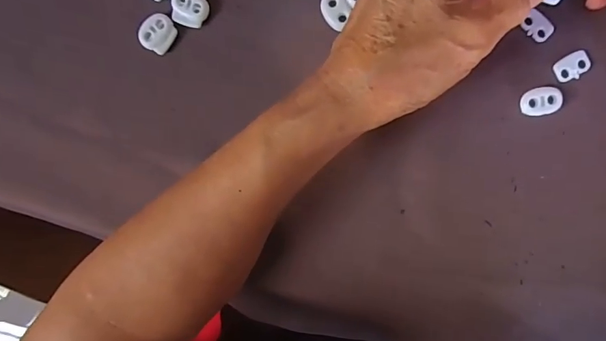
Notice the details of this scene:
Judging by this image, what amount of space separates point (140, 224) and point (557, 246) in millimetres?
243

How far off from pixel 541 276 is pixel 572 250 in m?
0.024

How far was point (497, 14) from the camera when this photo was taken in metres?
0.188

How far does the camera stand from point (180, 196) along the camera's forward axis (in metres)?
0.232

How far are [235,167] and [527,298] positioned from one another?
192 mm

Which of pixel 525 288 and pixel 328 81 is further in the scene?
pixel 525 288

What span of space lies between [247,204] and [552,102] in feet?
0.589

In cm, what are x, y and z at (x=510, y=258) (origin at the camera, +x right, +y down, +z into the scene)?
(12.7, 5.4, 24.9)

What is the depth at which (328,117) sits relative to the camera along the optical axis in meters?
0.198

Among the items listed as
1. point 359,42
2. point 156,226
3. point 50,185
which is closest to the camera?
point 359,42

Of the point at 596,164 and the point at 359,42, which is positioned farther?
the point at 596,164

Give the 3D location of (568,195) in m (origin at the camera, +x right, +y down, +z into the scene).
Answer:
(0.159, 0.015, 0.243)

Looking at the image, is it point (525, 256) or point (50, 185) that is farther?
point (50, 185)

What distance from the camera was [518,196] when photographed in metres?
0.247

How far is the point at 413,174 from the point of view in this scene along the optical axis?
256 mm

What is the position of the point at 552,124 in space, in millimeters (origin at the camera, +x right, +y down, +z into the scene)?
(145, -27, 242)

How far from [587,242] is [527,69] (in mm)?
109

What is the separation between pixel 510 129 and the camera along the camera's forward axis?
0.245 meters

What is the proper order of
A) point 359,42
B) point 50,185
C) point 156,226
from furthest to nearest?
point 50,185, point 156,226, point 359,42

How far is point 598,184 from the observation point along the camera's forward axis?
24.0 centimetres

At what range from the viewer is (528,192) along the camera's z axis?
246 millimetres

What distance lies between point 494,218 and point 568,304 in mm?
72

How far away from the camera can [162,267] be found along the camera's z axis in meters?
0.226
